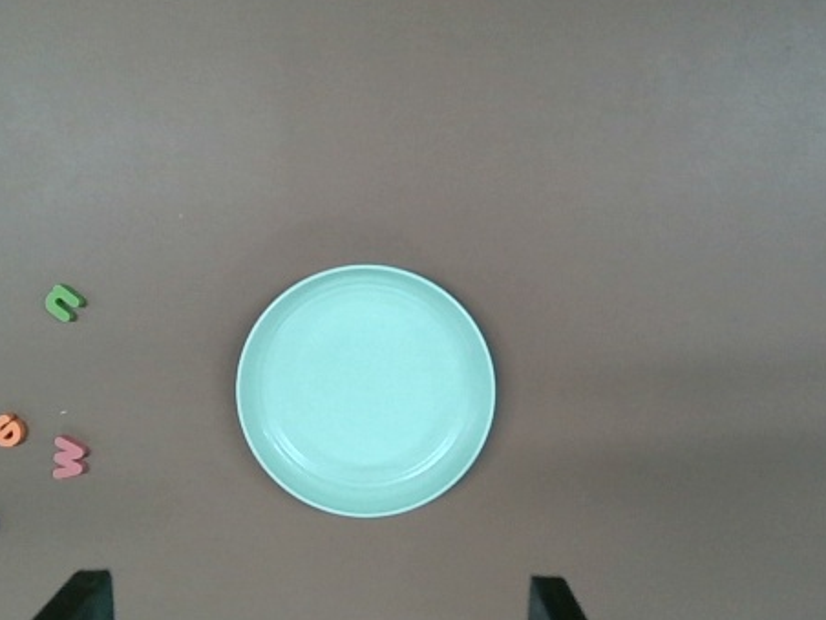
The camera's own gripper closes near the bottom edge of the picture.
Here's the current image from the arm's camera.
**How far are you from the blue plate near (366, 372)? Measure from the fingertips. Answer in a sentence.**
The blue plate near (366, 372) lies roughly 398 mm from the fingertips.

